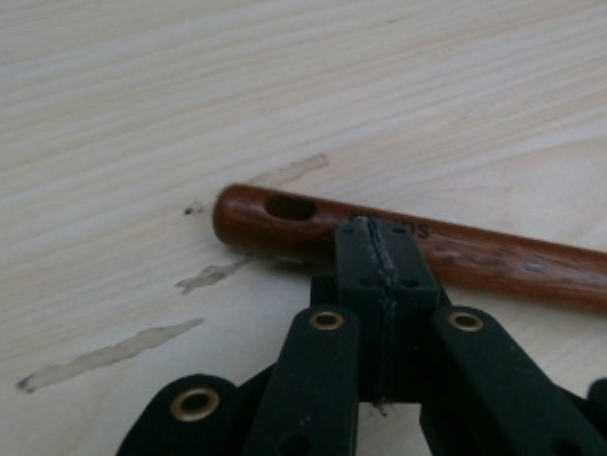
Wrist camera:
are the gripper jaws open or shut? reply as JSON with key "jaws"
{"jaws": "shut"}
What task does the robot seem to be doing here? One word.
Grasping
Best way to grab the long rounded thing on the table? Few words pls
Pinch across its narrow width
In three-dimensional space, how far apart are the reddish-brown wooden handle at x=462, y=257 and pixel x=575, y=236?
6 centimeters.
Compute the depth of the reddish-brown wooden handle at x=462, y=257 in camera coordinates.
9 centimeters.
